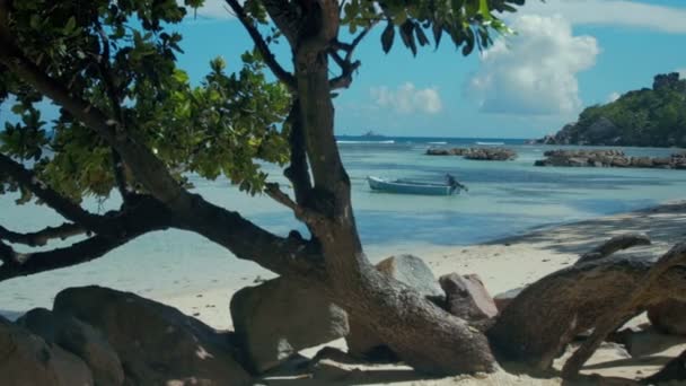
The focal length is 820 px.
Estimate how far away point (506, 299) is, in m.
6.496
